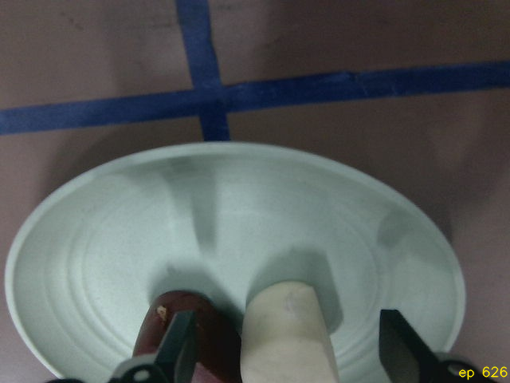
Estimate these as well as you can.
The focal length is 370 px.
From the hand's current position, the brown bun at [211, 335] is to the left.
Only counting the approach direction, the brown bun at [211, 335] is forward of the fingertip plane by 1.0 cm.
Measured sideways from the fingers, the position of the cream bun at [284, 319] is 0.1 cm to the left.
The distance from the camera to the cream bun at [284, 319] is 15.7 cm.
